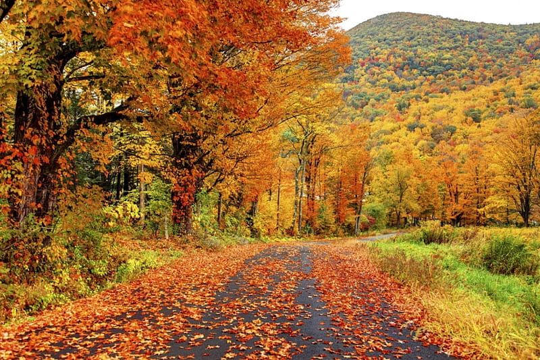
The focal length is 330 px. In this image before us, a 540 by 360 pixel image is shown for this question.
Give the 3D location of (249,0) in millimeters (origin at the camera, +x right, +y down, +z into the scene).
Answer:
(-394, -3437, 6262)

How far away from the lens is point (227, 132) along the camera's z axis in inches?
434

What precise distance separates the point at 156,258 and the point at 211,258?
252 cm

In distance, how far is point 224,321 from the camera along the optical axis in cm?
525

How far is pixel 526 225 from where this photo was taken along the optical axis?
2509 centimetres

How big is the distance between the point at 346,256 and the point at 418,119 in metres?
74.6

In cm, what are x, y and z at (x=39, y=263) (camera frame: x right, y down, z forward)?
(-448, 161, 636)

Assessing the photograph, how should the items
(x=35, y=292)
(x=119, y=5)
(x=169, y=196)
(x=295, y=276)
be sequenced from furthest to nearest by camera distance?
(x=169, y=196)
(x=295, y=276)
(x=35, y=292)
(x=119, y=5)

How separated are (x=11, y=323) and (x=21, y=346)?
3.43ft

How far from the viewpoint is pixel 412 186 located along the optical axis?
139 ft

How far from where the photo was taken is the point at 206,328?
4.94 m

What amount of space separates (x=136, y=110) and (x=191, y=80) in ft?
10.1

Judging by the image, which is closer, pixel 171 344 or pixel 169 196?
pixel 171 344

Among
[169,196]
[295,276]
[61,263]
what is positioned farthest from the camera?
[169,196]

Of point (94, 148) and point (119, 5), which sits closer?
point (119, 5)

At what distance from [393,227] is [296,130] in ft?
80.3

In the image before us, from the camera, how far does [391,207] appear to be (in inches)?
1702

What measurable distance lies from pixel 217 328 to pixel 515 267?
1010 cm

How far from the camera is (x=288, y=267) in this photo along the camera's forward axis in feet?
35.3

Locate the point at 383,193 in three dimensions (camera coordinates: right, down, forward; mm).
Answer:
(14806, 1768, 42844)

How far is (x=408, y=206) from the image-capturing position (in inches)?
1631

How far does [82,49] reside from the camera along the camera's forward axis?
6.26 metres
